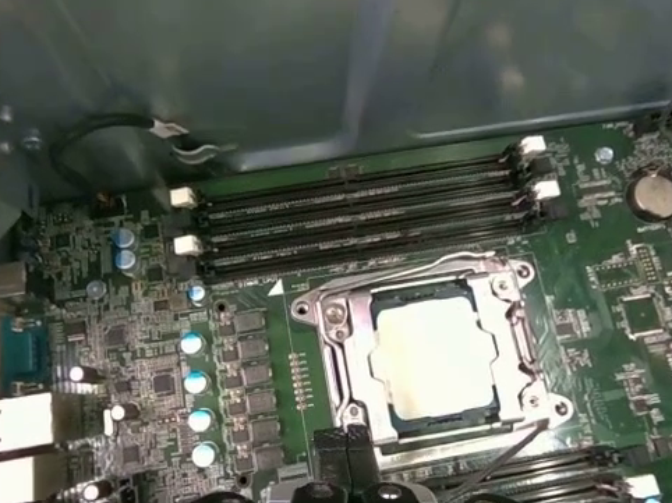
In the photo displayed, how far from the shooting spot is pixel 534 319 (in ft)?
0.758

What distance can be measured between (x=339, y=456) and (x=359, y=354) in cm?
7.8

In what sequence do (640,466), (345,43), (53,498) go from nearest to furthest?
(345,43) < (53,498) < (640,466)

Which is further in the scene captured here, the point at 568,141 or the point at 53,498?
the point at 568,141

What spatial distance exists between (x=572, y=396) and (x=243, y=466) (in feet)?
0.431

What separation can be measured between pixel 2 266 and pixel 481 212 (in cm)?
19.0

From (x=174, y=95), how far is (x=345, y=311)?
103 mm

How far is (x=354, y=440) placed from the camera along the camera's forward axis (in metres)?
0.145

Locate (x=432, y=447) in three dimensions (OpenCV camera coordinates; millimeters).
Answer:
(37, 75, 213)

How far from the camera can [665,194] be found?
24.4cm

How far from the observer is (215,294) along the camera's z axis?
8.85 inches

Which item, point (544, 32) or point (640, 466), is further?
point (640, 466)

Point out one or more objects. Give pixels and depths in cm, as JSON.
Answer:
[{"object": "green motherboard", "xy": [648, 315], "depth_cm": 23.5}, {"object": "metal-framed socket", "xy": [336, 315], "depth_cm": 22.1}, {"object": "cpu", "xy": [434, 353], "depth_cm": 21.7}]

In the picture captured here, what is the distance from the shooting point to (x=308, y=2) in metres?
0.149

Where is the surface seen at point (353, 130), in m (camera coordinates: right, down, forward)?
(0.007, -0.050, 0.227)

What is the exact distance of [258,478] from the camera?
0.208m

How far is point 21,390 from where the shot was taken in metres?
0.204

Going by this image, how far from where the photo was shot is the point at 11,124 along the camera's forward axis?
16.8cm
